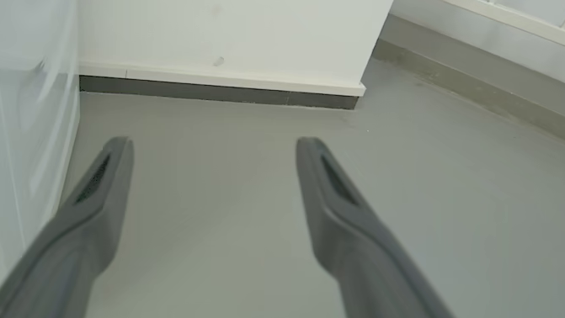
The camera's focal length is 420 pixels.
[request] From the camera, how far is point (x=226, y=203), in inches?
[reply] I'd say 30.4 inches.
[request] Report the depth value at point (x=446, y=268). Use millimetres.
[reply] Looks like 798 millimetres.
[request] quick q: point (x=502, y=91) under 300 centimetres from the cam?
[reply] Yes
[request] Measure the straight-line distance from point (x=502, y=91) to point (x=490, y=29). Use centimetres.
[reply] My estimate is 33.2 centimetres.
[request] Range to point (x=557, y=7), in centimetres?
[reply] Estimated at 139.2 centimetres.
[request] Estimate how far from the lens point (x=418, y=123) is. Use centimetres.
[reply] The camera is 117.3 centimetres from point (x=418, y=123).
